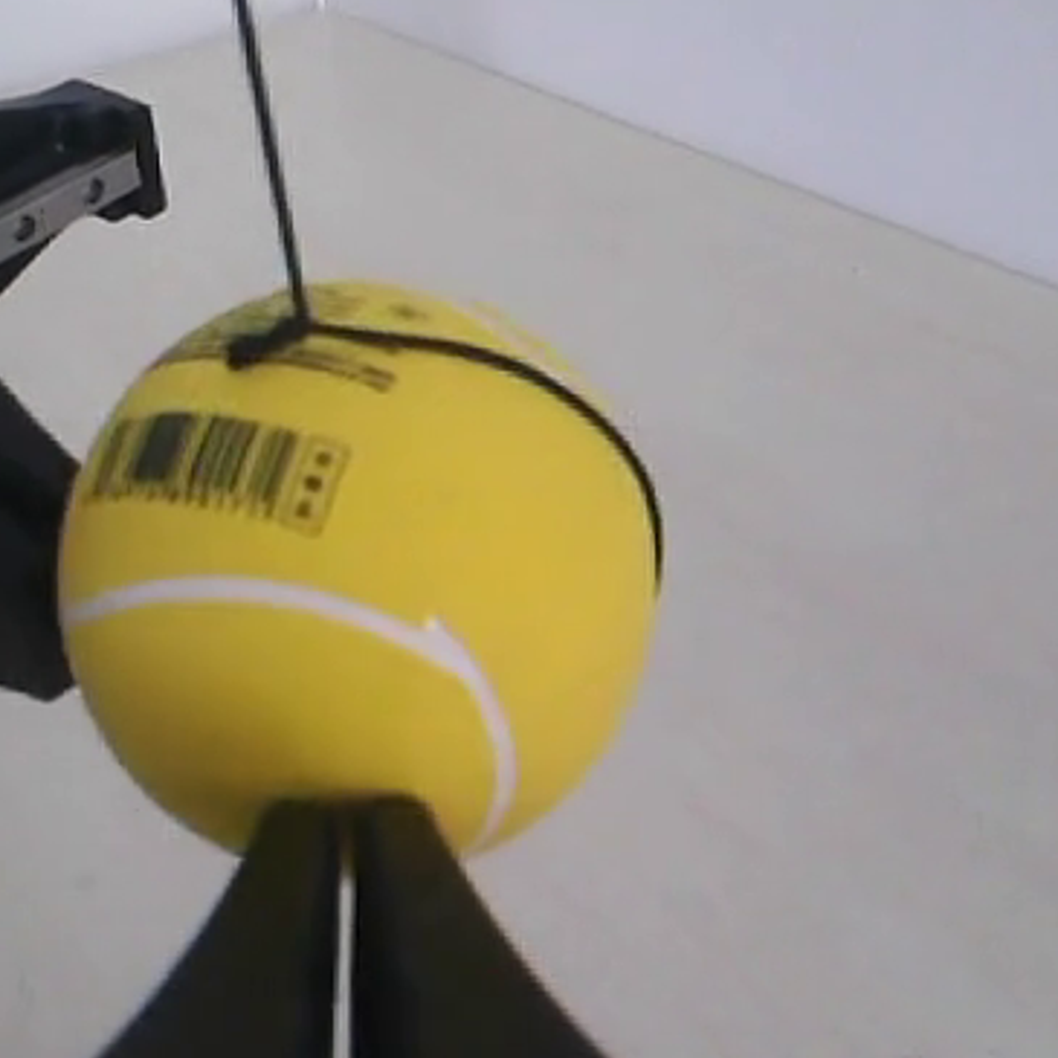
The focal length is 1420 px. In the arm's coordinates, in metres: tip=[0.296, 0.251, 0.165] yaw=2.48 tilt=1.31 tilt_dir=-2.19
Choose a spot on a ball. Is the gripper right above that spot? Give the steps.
Ball: pixel (360, 598)
Going straight down, the gripper lands at: (354, 901)
Error right in the picture: about 0.004 m
Error up in the picture: about 0.007 m
Picture right, in the arm's axes = (cos(yaw), sin(yaw)) = (cos(2.48), sin(2.48)) = (-0.789, 0.614)
Picture up, in the arm's axes = (-sin(yaw), cos(yaw)) = (-0.614, -0.789)
Move = error right * picture right + error up * picture up = 0.004 * (-0.789, 0.614) + 0.007 * (-0.614, -0.789) = (-0.007, -0.003) m
Target = tip + move = (0.296, 0.251) + (-0.007, -0.003) = (0.289, 0.248) m
Distance to move = sqrt((-0.007)^2 + (-0.003)^2) = 0.008 m
Lined up (within 0.02 m)? 0.008 < 0.02, so yes
